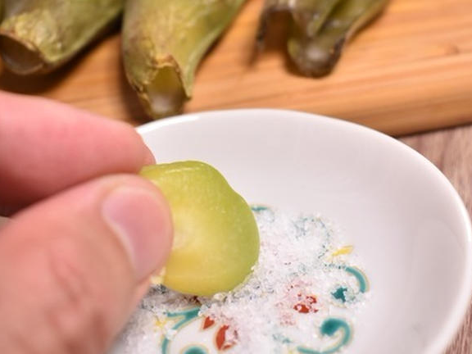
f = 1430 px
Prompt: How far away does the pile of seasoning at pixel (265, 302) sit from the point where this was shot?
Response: 28.9 centimetres

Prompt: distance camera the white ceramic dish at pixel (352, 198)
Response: 31.4 centimetres

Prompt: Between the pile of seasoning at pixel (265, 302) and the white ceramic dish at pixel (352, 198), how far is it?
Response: 3.6 centimetres

